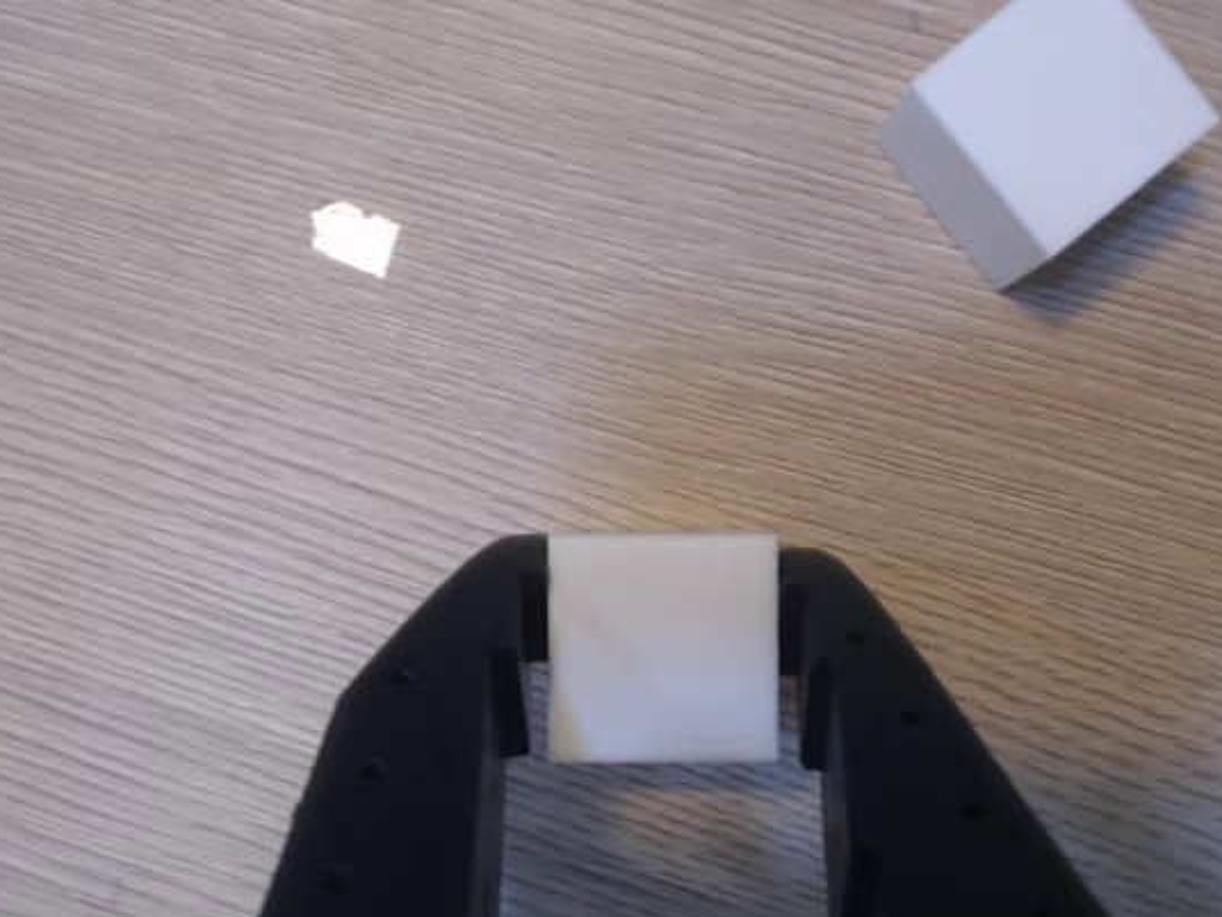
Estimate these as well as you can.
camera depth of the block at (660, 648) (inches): 5
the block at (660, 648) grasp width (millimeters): 27
